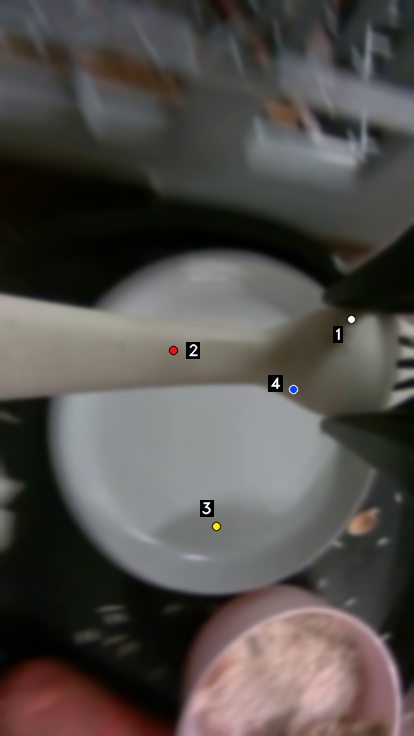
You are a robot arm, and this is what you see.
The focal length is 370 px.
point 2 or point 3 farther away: point 3
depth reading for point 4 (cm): 9
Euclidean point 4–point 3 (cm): 16
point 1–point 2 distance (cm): 4
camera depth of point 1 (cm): 8
